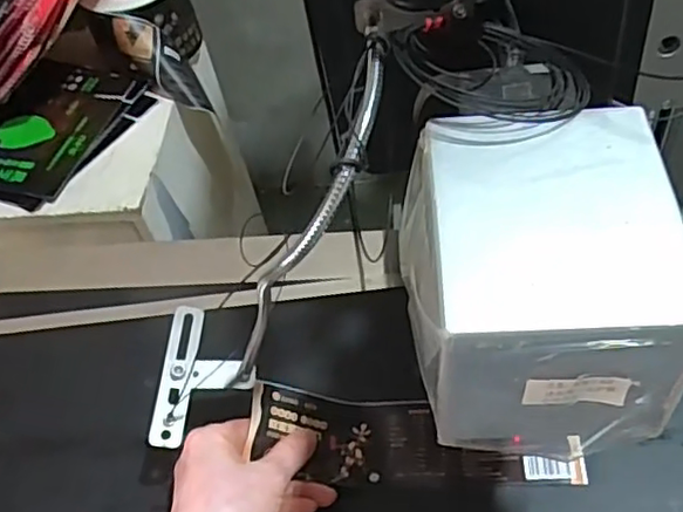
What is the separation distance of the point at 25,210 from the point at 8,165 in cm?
7.6

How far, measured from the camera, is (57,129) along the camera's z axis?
0.94 metres

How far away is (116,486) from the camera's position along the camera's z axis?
0.50 metres

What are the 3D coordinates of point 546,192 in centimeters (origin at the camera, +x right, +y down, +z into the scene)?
(8.3, -2.6, 28.1)

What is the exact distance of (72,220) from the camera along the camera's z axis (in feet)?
2.87

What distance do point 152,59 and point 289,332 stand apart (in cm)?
55.8

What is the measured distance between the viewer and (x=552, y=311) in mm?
250

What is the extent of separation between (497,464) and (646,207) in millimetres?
263

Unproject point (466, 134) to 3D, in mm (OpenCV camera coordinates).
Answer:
(54, -53, 301)

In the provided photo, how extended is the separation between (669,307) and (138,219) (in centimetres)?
72.5

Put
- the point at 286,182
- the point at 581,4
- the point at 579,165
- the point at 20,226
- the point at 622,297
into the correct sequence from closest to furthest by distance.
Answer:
1. the point at 622,297
2. the point at 579,165
3. the point at 581,4
4. the point at 20,226
5. the point at 286,182

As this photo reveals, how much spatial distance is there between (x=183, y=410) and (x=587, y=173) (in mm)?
304

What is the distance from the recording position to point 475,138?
29.9 centimetres

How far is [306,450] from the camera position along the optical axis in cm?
47.3

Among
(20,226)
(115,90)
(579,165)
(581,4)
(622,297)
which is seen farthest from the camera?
(115,90)

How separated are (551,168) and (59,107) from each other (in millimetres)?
841

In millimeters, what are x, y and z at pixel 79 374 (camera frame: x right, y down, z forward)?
(-208, 94, 568)

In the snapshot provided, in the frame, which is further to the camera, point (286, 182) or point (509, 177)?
point (286, 182)

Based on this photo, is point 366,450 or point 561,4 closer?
point 561,4

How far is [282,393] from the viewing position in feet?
1.62

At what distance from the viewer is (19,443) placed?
535mm

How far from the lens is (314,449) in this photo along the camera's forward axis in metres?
0.48

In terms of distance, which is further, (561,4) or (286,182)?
(286,182)
